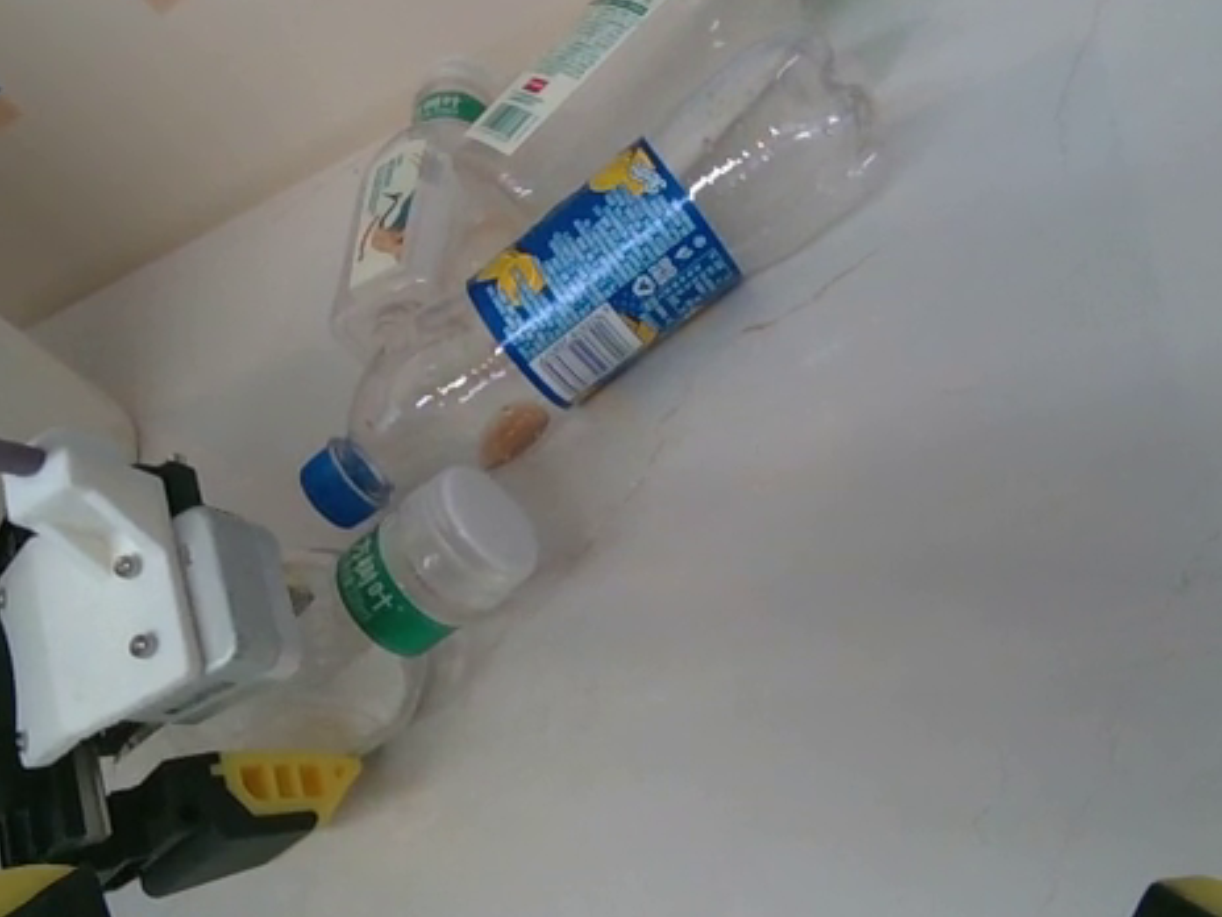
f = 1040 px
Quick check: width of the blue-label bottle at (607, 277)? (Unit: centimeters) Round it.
roughly 6 cm
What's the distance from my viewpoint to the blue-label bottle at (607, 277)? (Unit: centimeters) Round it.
roughly 33 cm
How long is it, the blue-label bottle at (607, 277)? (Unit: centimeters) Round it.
roughly 23 cm
